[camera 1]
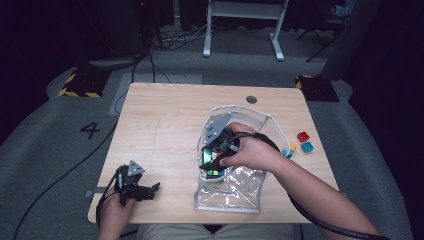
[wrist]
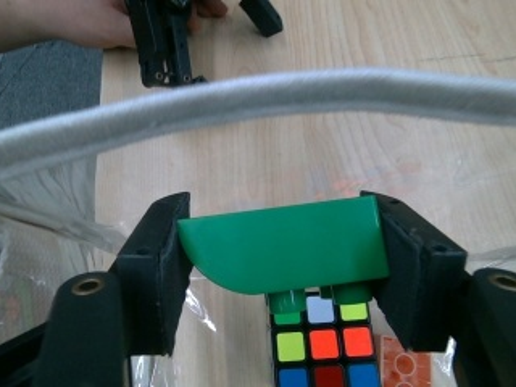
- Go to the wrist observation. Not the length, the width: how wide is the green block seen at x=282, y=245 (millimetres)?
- about 20 mm
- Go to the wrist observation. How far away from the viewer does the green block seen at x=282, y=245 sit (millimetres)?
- about 83 mm
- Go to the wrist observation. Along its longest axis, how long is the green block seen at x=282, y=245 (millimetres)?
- about 46 mm
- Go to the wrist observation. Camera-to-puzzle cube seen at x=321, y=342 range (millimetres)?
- about 188 mm
